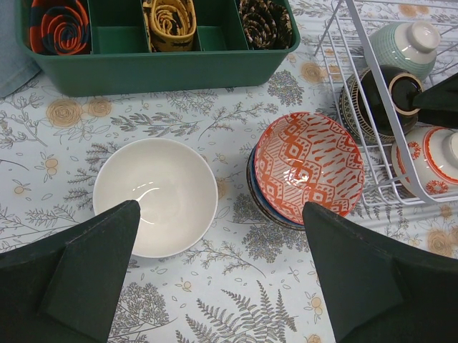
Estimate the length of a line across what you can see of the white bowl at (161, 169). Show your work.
Actual span ≈ 11.6 cm
Edges: (116, 151), (199, 239)
Apparent span = √((199 - 116)² + (239 - 151)²) = 121 px
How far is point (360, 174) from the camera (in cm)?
28.9
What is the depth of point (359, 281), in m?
0.089
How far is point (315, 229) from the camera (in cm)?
13.2
